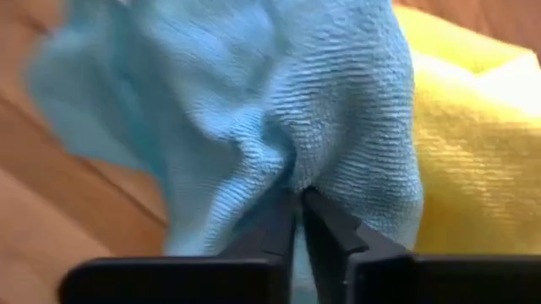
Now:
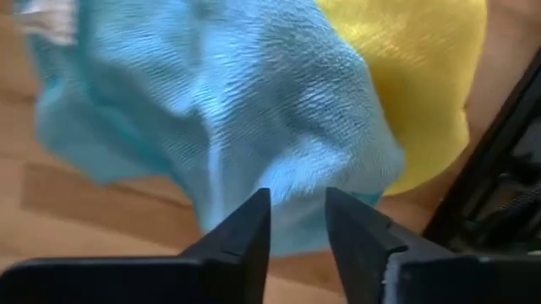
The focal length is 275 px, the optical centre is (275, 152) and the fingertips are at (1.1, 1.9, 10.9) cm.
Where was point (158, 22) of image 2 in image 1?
[229, 23]
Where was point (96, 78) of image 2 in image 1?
[129, 48]
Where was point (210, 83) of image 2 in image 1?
[258, 118]
